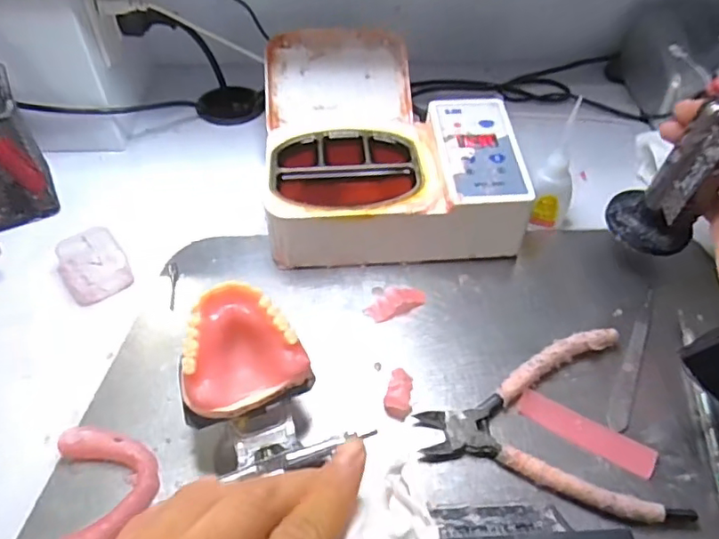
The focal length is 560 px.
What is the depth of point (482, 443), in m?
0.32
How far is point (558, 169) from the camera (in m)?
0.40
